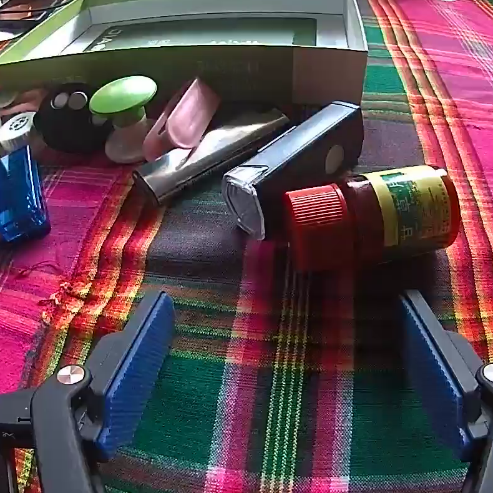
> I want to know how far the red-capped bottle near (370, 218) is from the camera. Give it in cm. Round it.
Maybe 12 cm.
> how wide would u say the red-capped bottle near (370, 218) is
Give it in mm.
It's about 28 mm across.
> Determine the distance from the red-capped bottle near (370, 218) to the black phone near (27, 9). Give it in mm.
approx 472 mm
